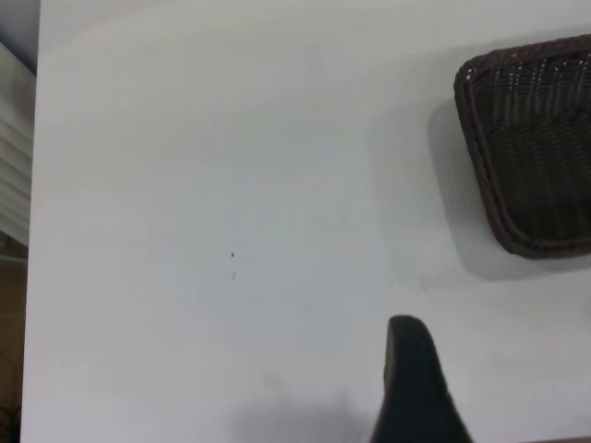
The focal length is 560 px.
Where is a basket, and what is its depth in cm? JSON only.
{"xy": [536, 147], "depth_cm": 57.1}
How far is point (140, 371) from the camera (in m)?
0.550
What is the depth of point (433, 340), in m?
0.542
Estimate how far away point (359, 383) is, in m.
0.534
